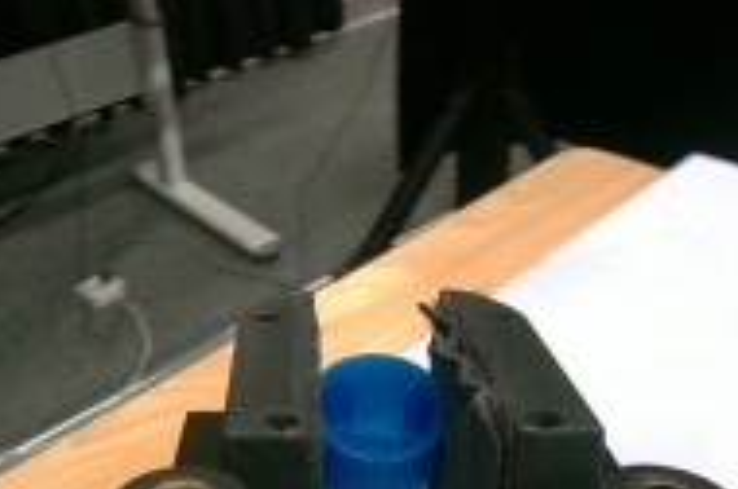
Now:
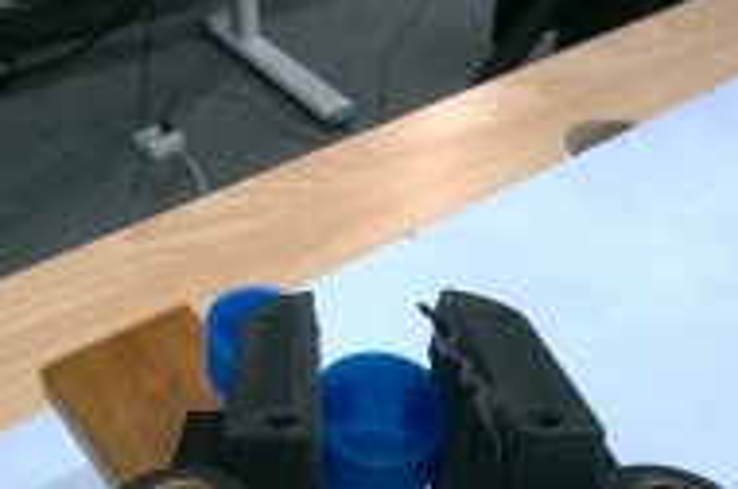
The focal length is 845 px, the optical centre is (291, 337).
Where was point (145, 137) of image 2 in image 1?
[87, 288]
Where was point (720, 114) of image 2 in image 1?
[542, 284]
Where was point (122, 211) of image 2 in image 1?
[71, 361]
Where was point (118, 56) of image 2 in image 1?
[56, 211]
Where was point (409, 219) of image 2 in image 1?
hidden
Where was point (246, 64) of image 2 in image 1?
[176, 208]
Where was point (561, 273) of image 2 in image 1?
hidden
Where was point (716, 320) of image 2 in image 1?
hidden
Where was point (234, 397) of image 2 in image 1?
on the gripper
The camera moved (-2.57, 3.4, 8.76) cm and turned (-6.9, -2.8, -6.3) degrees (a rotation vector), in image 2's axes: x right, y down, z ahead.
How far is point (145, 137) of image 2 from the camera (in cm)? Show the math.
Same point in image 1: (87, 288)
Lens distortion: small
Corrected for the turn = (87, 288) rotated by (6.9, 2.8, 6.3) degrees = (140, 166)
Disparity in y = 166 - 137 = 29 px
Pixels from centre = 166 - 337 = -171 px
Depth = (focal length · move down - pixels from centre · move ahead) / disparity = (845 · 3.4 - (-171) · 8.76) / 29 = (2873 - (-1497.96)) / 29 = 4370.96 / 29 = 150.7 cm
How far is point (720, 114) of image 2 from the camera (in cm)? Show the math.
Same point in image 1: (542, 284)
Lens distortion: small
Corrected for the turn = (542, 284) rotated by (6.9, 2.8, 6.3) degrees = (601, 210)
Disparity in x = 601 - 720 = -119 px
Pixels from centre = 601 - 291 = 310 px
Depth = (focal length · move right - pixels from centre · move ahead) / disparity = (845 · (-2.57) - 310 · 8.76) / (-119) = (-2171.65 - 2715.6) / (-119) = -4887.25 / (-119) = 41.1 cm
